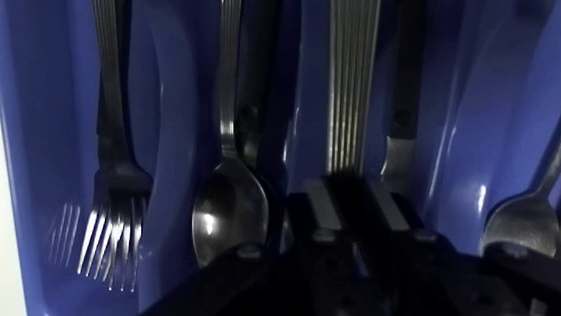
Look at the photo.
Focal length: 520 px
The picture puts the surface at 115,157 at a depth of 27.1 cm.
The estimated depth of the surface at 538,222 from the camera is 23.9 cm.
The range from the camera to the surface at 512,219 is 24.1 cm.
